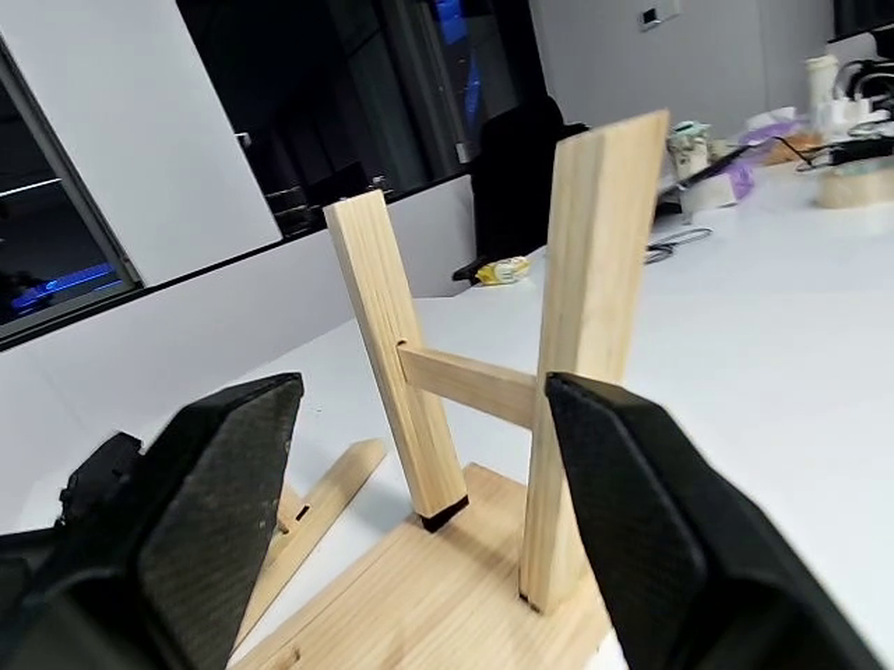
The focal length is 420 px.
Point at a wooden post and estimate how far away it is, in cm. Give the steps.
Location: (358, 222)
Edge pixels: (352, 199), (449, 519)
Size in pixels = √((449 - 352)² + (519 - 199)²) = 334 px
True size ≈ 21.7 cm
Depth = focal length × true size / size in pixels = 420 × 21.7 / 334 = 27.3 cm
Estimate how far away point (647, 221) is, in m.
0.148
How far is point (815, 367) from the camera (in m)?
0.333
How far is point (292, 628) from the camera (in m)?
0.251
